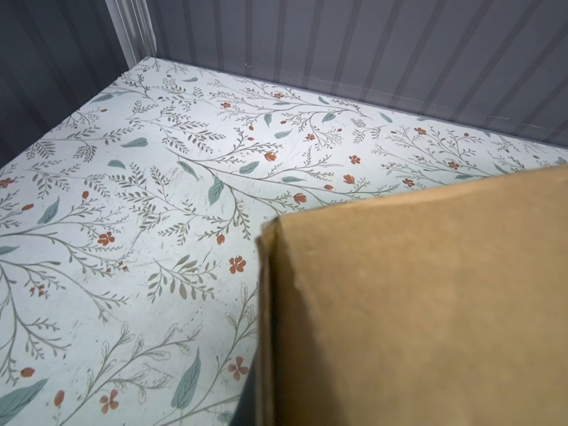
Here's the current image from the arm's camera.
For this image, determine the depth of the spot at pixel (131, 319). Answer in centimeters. 18.7 cm
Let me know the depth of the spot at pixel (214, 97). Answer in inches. 15.0 in
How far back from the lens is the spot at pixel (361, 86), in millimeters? 448 mm
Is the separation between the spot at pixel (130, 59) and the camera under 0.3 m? no
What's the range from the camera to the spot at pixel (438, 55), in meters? 0.393 m
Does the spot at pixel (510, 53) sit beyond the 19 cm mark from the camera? yes
